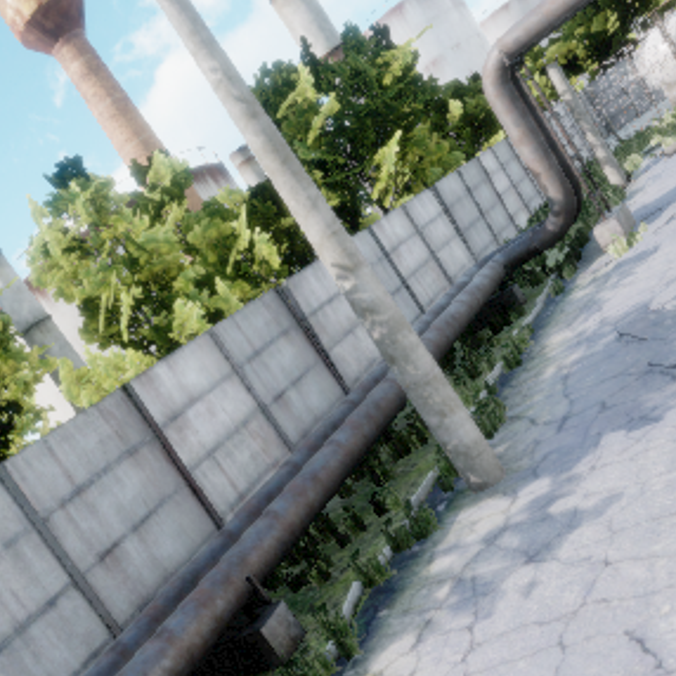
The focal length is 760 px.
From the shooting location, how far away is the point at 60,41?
73086mm

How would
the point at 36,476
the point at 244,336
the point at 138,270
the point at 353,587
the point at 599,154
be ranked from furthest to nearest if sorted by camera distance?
the point at 599,154 → the point at 138,270 → the point at 244,336 → the point at 36,476 → the point at 353,587

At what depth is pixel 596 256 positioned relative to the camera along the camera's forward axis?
19440 mm

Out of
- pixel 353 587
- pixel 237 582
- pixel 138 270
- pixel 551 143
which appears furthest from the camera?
pixel 551 143

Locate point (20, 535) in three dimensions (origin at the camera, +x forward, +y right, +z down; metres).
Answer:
(9.32, -4.24, 2.61)

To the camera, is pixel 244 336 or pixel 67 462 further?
pixel 244 336

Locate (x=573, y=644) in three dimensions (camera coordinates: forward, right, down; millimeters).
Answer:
(5562, 1719, 2285)

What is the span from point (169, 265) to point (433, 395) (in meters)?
9.51

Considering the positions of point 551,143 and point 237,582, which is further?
point 551,143

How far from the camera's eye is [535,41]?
61.3 feet

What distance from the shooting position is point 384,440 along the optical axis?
14035 mm

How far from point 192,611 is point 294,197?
192 inches

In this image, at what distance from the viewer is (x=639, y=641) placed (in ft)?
17.1

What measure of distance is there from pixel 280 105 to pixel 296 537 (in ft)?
69.1

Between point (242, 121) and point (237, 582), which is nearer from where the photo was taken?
point (237, 582)

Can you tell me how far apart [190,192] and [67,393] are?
60.4 m

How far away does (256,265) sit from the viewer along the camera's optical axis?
22251 millimetres

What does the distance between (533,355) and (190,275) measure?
798 cm

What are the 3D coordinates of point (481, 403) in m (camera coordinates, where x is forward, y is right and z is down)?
(12.50, 2.21, 1.13)

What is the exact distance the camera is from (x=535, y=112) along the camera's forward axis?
19995 mm

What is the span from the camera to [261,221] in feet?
77.6

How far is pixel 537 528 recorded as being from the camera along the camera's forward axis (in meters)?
7.68

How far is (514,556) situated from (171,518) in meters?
6.05
